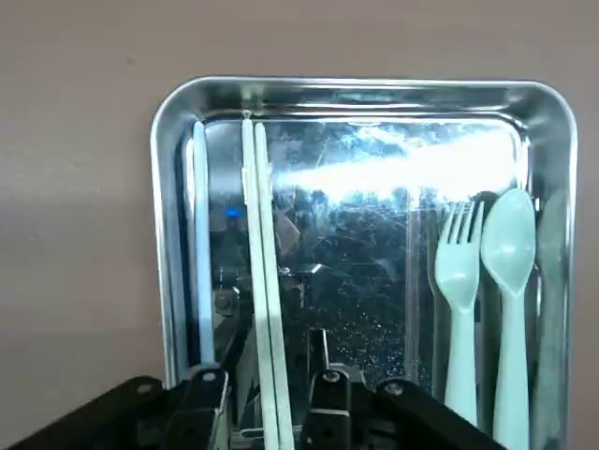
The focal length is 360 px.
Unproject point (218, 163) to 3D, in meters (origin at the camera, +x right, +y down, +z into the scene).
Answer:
(-0.040, -0.032, 0.175)

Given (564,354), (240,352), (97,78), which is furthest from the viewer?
(564,354)

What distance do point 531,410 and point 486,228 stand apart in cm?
10.8

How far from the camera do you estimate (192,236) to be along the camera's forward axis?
0.563ft

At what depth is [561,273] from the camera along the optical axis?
19.1cm

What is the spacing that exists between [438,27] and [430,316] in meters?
0.154

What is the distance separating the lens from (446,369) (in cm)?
20.0

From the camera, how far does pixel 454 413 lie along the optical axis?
9.3 cm

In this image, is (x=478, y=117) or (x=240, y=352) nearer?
(x=240, y=352)

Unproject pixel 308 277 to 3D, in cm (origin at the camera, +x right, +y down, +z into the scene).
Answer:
(0.4, 2.4, 18.6)

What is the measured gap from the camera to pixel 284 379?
6.86 inches

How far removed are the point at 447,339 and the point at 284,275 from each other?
9.9 centimetres

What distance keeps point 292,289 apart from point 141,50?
0.445 feet

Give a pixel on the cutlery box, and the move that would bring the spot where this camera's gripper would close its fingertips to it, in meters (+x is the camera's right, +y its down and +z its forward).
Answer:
[364,98], offset (0.040, -0.115, 0.023)

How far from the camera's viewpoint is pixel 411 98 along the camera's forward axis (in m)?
0.182

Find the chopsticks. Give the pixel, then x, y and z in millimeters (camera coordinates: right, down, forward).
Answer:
(263, 244), at (-18, 7, 175)

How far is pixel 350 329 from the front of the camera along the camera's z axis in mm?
192

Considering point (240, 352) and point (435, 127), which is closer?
point (240, 352)

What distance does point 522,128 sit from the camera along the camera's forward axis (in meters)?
0.197
